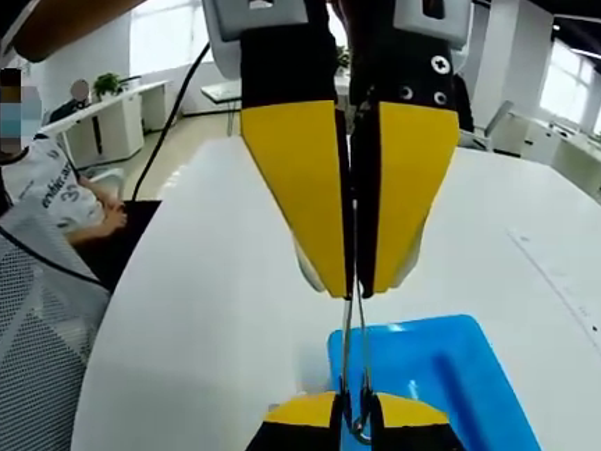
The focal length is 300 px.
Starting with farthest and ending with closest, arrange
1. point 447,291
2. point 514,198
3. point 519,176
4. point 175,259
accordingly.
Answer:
point 519,176
point 514,198
point 175,259
point 447,291

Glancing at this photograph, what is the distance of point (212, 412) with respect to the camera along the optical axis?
0.619ft

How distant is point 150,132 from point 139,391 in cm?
444.6

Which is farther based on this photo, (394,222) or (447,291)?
(447,291)

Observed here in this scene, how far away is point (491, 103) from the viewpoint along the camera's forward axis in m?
3.218

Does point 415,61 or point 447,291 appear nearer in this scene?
point 415,61

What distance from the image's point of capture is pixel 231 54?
2.61 inches

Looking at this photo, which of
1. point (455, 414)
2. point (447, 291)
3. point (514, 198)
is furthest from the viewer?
point (514, 198)

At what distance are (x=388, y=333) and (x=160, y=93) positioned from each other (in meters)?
4.358

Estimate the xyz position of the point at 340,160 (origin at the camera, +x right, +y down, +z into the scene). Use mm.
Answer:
(8, -15, 65)

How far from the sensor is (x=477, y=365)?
0.171m

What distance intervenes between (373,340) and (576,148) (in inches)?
124.55

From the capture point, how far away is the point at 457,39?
0.204 feet

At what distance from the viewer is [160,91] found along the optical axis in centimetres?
347.8

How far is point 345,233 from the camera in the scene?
0.227 feet

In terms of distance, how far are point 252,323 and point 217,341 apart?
3.8 centimetres

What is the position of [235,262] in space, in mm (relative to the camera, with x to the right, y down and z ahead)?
(-77, 41, 339)

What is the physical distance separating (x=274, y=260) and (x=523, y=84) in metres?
4.736

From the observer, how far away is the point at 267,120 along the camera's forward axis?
0.206ft

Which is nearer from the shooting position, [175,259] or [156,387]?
[156,387]

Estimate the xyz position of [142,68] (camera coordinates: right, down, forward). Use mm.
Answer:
(-2635, -2522, 3742)

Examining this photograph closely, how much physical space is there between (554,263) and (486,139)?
6.337 ft

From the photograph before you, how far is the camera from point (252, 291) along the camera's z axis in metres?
0.300
